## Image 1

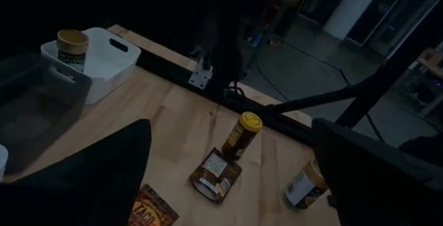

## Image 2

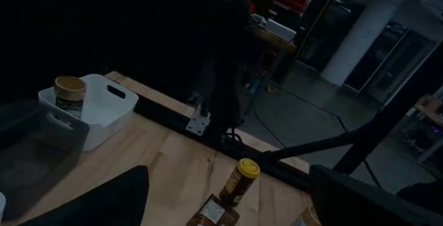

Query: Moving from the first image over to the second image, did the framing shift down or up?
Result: Up
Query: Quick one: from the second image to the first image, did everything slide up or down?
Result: Up
